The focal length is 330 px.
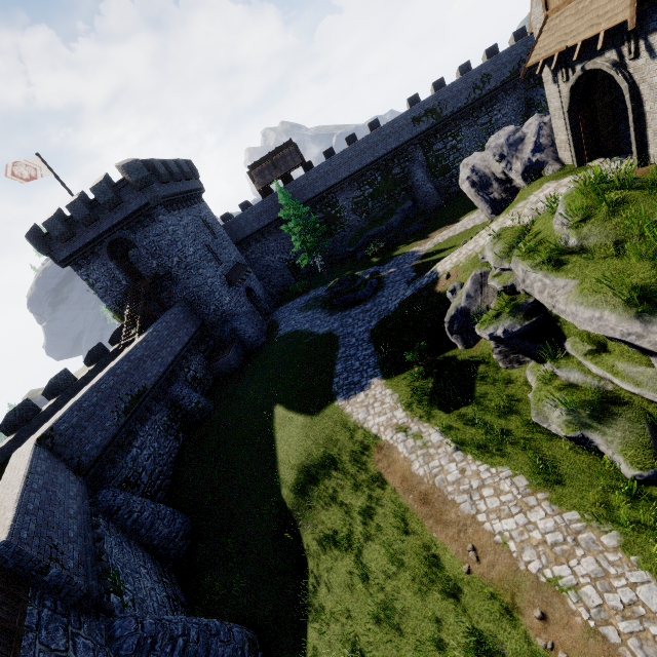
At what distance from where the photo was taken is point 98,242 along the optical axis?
86.4 ft

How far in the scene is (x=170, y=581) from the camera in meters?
15.1

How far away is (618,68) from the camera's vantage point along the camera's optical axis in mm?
11328

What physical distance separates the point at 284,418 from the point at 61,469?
9.93 m

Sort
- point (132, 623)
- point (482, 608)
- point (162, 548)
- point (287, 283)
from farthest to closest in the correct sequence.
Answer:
point (287, 283) → point (162, 548) → point (132, 623) → point (482, 608)

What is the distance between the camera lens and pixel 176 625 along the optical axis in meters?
9.77

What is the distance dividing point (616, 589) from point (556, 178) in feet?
53.0

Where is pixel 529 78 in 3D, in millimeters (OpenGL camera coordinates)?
(20333, 25325, -33281)

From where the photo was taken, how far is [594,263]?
832 centimetres

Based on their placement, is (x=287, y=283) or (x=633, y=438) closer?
(x=633, y=438)

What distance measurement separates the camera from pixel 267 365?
2495 centimetres

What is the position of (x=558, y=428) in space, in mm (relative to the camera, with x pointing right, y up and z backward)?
(6670, -2897, -9508)

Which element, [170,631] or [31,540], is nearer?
[31,540]

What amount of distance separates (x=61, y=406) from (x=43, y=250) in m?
14.4

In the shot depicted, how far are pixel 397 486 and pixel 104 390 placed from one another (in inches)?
634

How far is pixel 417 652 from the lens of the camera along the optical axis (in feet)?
27.8

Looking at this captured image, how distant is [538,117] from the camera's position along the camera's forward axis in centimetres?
1836

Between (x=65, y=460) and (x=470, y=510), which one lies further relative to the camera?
(x=65, y=460)

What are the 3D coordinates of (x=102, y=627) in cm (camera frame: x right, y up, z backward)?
(-607, -802, -880)

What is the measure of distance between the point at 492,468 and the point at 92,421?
1820cm

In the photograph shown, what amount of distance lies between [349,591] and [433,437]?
583 cm

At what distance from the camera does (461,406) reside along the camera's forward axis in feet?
41.2

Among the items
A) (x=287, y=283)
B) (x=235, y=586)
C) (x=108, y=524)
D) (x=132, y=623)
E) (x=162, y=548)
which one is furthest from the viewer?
(x=287, y=283)
